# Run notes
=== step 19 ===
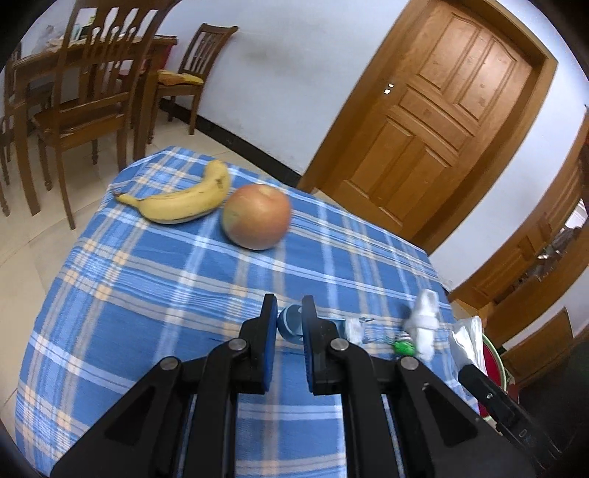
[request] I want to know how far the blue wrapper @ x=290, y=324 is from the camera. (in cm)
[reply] 12.1
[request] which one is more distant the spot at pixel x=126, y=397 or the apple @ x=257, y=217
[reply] apple @ x=257, y=217
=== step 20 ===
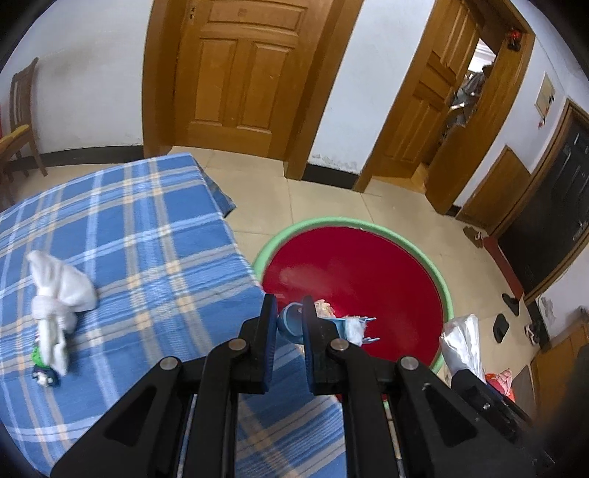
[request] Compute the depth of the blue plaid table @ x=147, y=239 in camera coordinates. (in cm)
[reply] 18.5
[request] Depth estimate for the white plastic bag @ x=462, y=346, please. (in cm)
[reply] 11.6
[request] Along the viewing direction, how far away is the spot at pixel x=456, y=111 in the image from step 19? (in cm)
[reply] 96.1
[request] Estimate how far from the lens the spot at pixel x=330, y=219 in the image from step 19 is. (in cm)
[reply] 35.4
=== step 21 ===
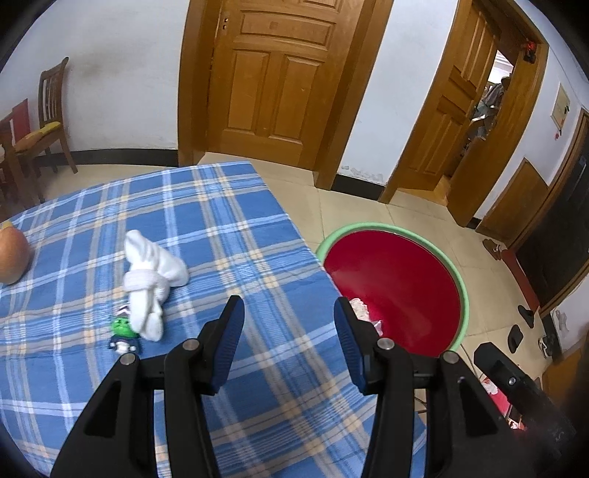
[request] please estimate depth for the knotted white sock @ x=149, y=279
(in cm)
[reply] 14.6
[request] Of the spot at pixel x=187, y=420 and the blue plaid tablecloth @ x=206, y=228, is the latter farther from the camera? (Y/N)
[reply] Y.
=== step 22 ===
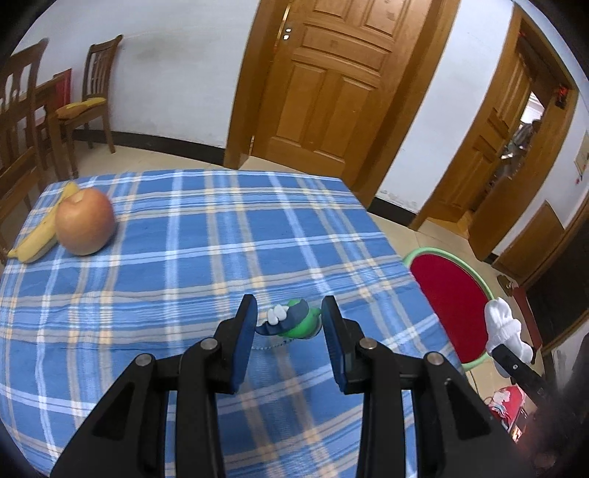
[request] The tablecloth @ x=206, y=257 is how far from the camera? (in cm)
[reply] 22.0
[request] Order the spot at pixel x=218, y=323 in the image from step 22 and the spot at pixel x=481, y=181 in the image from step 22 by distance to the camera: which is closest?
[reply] spot at pixel x=218, y=323 in the image from step 22
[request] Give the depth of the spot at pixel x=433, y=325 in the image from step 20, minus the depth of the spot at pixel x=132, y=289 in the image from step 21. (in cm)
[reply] 9.0
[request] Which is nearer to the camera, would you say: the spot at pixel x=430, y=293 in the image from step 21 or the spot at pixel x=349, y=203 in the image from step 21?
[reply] spot at pixel x=430, y=293 in the image from step 21
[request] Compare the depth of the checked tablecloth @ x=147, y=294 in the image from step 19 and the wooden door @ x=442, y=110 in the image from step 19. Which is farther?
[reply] wooden door
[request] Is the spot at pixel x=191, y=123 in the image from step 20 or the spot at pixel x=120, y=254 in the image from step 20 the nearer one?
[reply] spot at pixel x=120, y=254 in the image from step 20
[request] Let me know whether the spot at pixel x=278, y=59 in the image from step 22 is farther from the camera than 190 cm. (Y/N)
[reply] N.
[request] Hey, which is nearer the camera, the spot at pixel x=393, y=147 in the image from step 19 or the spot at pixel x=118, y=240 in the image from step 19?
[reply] spot at pixel x=118, y=240 in the image from step 19
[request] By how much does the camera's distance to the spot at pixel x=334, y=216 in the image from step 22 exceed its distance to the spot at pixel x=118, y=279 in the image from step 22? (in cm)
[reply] 16.3
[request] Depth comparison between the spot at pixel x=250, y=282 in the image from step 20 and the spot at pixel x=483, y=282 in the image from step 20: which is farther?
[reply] spot at pixel x=483, y=282 in the image from step 20
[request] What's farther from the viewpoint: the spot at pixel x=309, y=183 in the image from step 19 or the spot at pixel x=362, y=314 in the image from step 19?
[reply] spot at pixel x=309, y=183 in the image from step 19
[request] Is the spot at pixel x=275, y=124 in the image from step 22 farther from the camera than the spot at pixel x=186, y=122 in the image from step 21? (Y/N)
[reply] Y.
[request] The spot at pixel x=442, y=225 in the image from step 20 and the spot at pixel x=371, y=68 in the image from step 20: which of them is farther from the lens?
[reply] spot at pixel x=442, y=225 in the image from step 20
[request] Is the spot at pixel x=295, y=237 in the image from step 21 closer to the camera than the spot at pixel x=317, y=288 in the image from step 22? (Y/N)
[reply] N.
